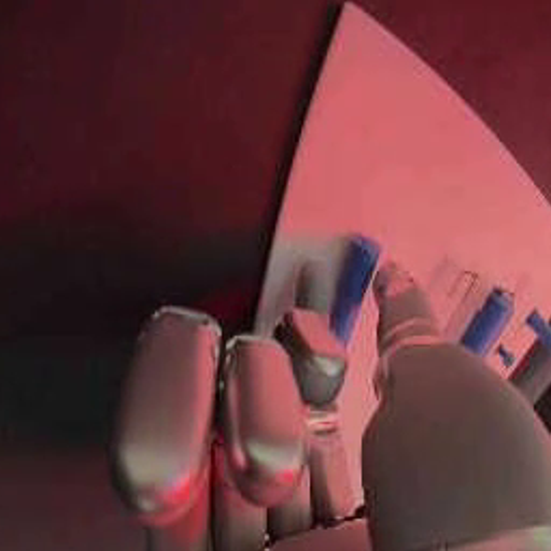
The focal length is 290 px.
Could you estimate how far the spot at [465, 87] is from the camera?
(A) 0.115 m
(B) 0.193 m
A
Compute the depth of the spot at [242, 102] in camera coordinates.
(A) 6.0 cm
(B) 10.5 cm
B
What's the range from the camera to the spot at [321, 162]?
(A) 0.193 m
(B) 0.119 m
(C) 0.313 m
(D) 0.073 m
B
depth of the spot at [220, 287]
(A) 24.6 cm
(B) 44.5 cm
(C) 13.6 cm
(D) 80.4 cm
C
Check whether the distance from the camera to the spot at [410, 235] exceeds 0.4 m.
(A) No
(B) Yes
A
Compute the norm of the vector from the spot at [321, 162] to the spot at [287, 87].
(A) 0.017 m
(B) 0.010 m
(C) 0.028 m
C
